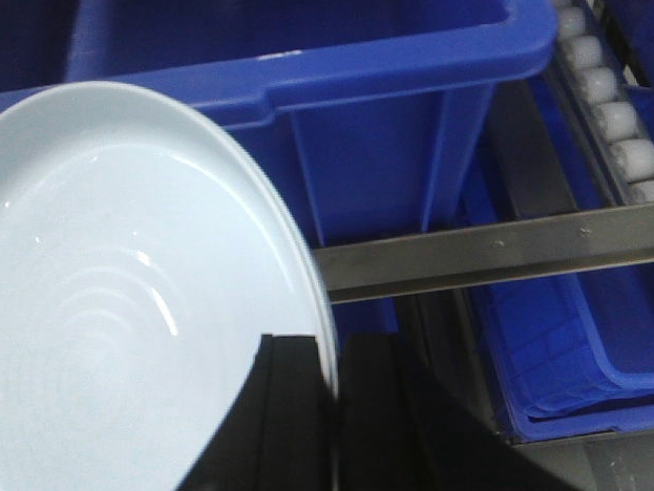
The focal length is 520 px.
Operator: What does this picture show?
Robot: A dark gripper is at the edge of a round white dish, with blue plastic bins on a metal rack with rollers behind it.
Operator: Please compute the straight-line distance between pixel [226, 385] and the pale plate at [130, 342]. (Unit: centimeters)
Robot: 3.4 cm
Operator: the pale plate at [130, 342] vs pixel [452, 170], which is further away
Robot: Pixel [452, 170]
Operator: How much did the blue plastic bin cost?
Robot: Can't tell from the photo.
